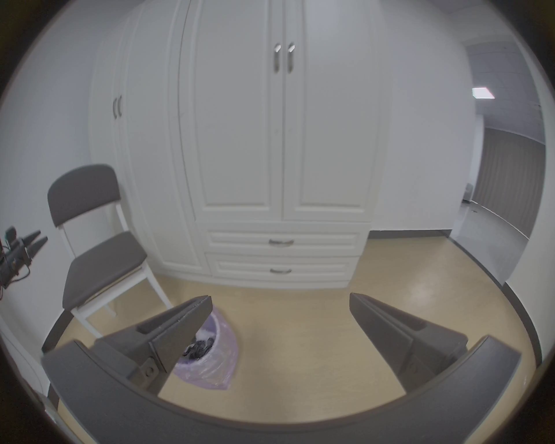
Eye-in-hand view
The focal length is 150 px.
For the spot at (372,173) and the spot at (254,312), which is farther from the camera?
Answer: The spot at (254,312).
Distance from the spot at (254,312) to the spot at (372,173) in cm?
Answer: 83.4 cm.
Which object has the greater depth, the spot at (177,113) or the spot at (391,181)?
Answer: The spot at (391,181).
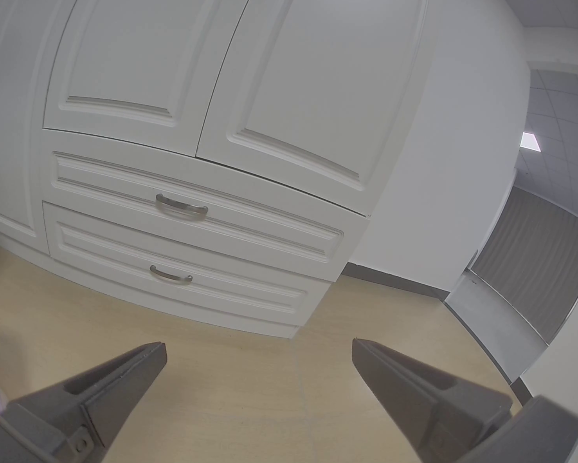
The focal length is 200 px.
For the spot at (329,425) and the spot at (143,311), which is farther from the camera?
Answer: The spot at (143,311).
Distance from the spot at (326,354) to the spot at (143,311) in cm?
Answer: 60.2 cm.
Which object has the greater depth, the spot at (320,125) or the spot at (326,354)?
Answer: The spot at (326,354).
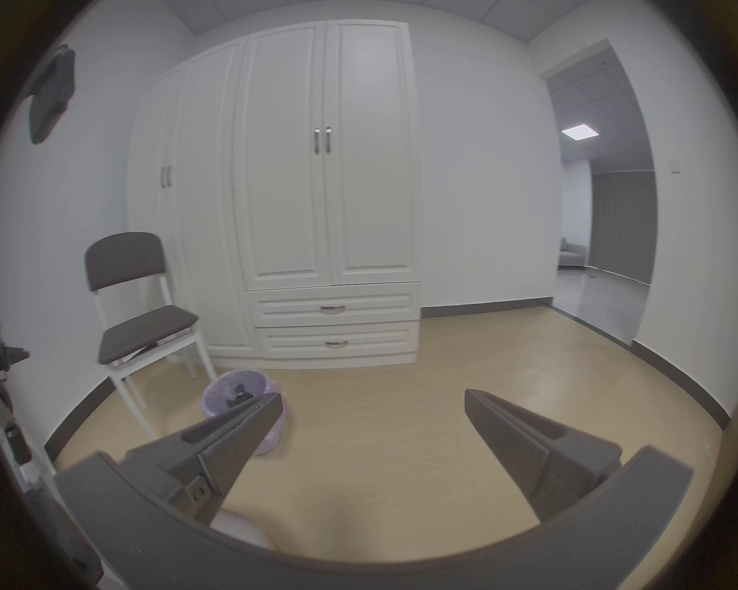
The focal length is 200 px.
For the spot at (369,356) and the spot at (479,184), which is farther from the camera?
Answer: The spot at (479,184).
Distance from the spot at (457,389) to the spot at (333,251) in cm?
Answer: 81.8 cm.
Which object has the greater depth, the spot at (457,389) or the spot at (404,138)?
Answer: The spot at (457,389).
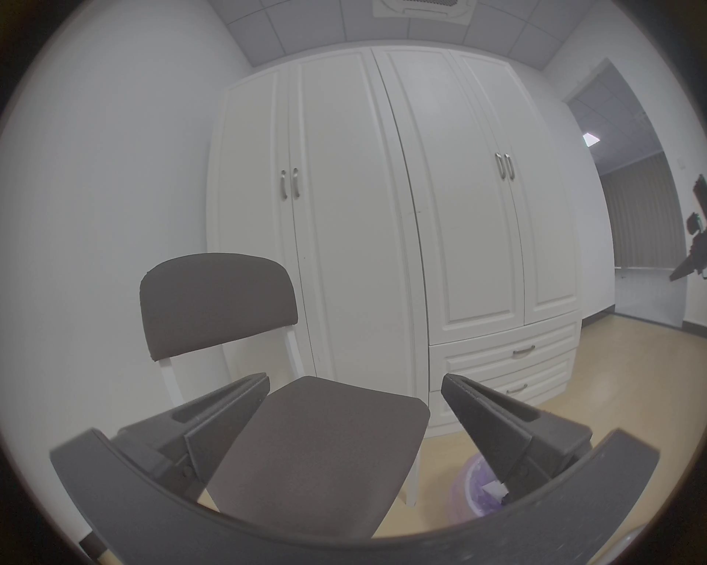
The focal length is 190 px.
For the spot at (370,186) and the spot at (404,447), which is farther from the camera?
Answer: The spot at (370,186).
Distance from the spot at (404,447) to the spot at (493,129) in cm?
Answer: 103.4 cm.
